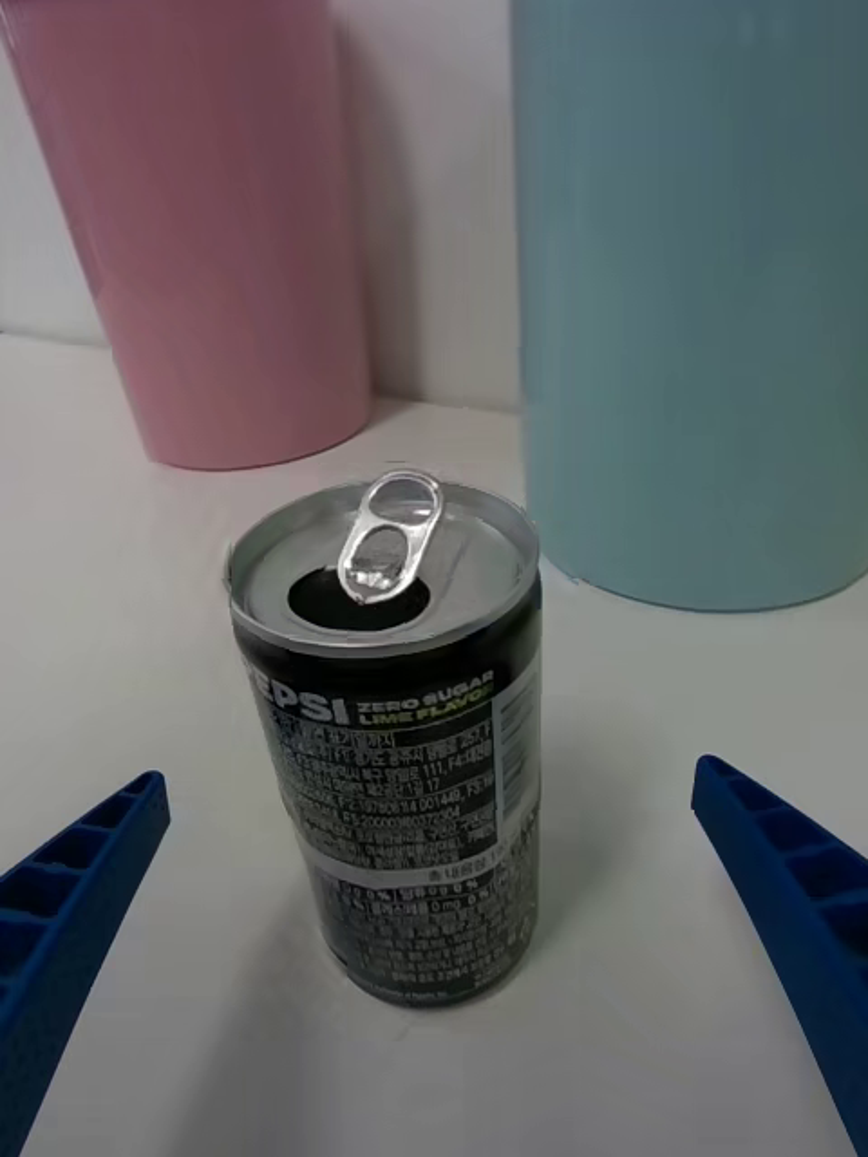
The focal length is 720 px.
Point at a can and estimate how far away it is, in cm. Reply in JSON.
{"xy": [387, 760], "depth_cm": 11.0}
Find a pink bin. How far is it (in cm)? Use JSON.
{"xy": [208, 217], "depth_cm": 33.7}
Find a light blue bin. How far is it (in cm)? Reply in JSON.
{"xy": [698, 290], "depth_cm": 20.4}
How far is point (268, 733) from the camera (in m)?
0.121
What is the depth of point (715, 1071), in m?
0.141
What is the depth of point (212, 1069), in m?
0.149
